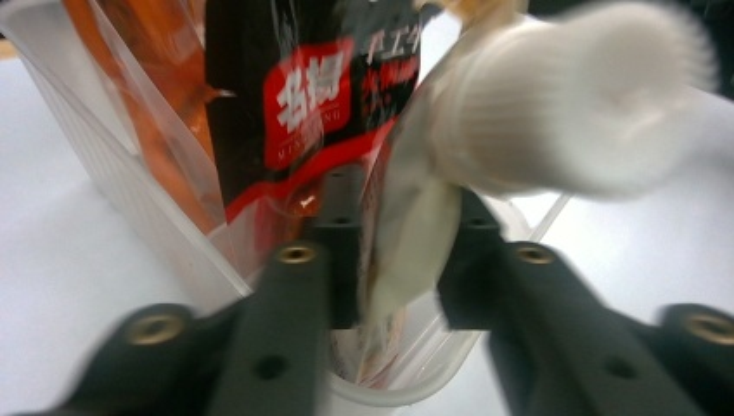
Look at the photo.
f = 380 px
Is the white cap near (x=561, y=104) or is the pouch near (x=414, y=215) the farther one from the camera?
The pouch, by depth.

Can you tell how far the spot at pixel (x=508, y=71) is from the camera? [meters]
That's 0.06 meters.

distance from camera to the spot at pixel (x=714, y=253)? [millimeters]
The camera is 277 millimeters from the spot at pixel (x=714, y=253).

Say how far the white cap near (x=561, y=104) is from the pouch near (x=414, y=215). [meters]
0.04 meters or so.

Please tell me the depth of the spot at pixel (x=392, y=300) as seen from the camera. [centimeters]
It's 9 centimeters away.

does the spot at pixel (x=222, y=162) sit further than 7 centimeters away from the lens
Yes

